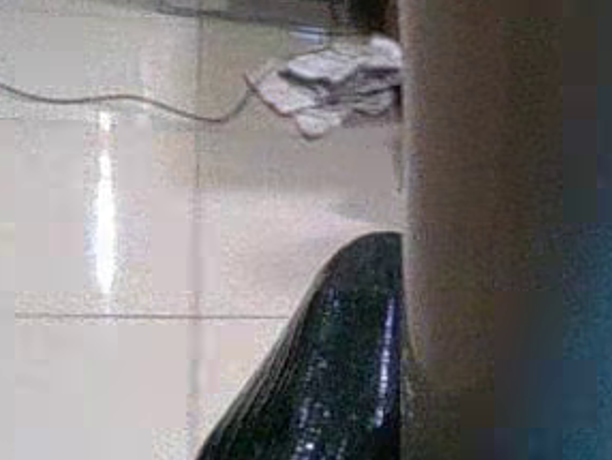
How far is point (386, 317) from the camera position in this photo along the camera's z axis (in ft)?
0.23

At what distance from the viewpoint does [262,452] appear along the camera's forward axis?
0.202 ft

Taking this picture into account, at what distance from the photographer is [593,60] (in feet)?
0.16

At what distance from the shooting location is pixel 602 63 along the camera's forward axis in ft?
0.16

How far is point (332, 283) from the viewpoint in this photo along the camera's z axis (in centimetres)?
7.5

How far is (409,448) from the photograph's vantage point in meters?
0.06
